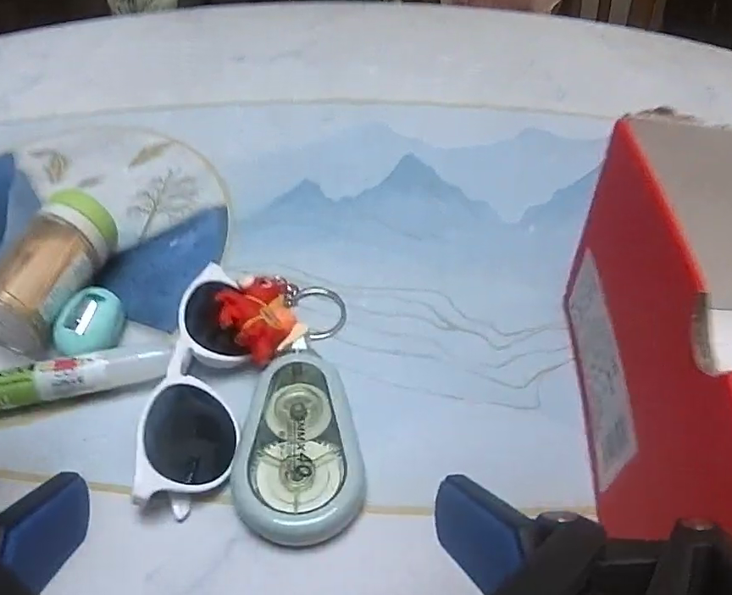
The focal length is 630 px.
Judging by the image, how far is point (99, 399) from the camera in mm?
272

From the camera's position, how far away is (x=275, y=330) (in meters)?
0.277

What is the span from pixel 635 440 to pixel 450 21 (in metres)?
0.439

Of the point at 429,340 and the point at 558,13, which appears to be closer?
the point at 429,340

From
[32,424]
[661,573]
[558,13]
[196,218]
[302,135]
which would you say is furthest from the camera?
[558,13]

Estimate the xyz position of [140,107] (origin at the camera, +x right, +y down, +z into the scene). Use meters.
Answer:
(-0.165, -0.146, 0.440)

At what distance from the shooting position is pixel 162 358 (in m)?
0.270

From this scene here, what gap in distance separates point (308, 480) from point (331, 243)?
0.144 m

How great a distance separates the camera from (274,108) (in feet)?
1.415

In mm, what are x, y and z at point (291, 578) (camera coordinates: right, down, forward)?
(-26, 106, 222)

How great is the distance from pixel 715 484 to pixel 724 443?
0.039 ft

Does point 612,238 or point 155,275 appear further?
point 155,275

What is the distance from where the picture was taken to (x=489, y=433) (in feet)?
0.874

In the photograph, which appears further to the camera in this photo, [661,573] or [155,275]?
[155,275]

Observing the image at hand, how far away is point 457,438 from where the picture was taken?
0.264 meters

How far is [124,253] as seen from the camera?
335 millimetres

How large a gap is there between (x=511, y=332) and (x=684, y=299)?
0.126m

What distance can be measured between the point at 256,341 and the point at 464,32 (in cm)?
37.7

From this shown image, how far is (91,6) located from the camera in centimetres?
252.2

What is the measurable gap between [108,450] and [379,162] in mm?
236

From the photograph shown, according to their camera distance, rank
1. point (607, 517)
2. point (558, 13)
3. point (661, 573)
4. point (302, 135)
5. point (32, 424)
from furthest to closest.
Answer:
point (558, 13)
point (302, 135)
point (32, 424)
point (607, 517)
point (661, 573)

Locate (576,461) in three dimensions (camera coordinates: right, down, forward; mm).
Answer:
(93, 69, 257)

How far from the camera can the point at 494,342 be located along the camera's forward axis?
11.74 inches
